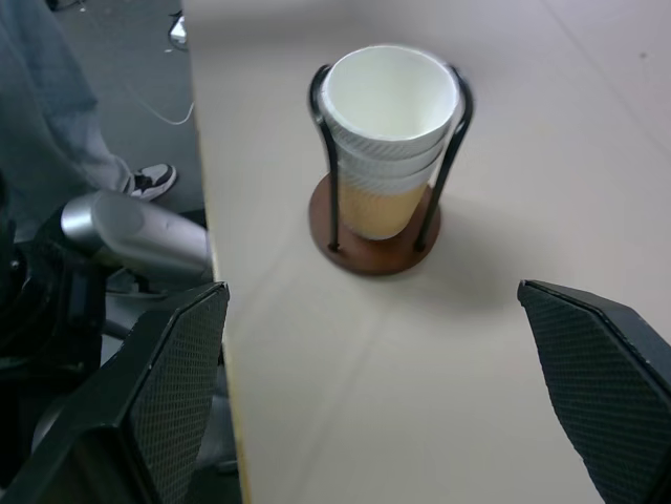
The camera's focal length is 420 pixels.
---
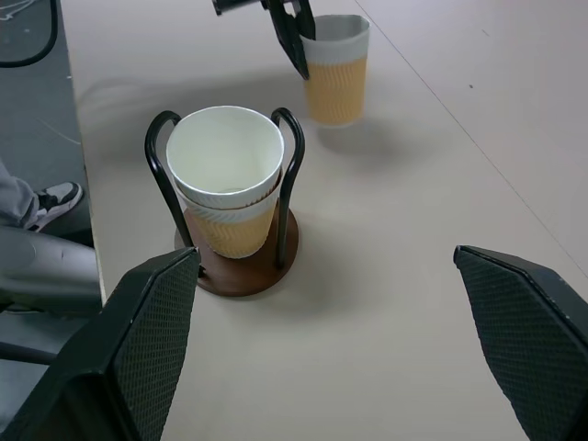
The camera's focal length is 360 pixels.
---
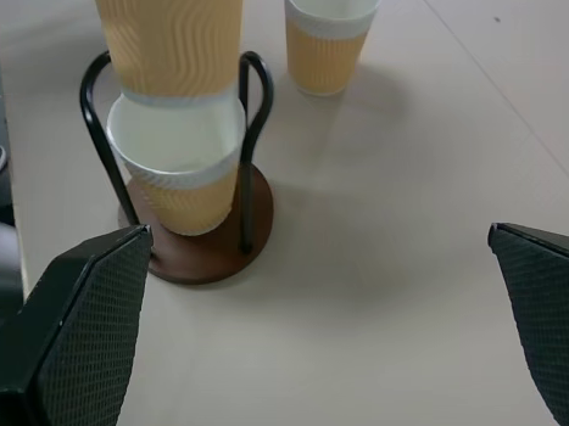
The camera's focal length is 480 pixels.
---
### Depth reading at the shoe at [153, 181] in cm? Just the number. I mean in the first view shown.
119.9

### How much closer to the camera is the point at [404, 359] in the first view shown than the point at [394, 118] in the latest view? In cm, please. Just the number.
11.0

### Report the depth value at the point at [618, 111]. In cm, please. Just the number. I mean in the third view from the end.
38.8

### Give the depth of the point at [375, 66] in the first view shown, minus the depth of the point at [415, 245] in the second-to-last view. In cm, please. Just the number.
-9.9

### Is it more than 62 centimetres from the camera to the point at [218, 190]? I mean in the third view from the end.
nope

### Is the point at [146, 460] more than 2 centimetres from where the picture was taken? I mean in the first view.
yep

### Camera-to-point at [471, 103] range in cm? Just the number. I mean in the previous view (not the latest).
43.7

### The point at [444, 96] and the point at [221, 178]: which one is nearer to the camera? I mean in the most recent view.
point at [221, 178]

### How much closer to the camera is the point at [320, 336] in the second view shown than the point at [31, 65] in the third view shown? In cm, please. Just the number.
11.3

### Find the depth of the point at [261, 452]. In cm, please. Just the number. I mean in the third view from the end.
25.6

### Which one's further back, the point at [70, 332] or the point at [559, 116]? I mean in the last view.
point at [559, 116]

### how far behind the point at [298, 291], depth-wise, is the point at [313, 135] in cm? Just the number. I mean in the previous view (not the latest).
9.0

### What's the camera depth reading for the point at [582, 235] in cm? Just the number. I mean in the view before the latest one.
34.8

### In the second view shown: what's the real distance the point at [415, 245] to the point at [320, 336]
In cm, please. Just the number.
12.3

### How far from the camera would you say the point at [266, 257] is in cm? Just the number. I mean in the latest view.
32.0

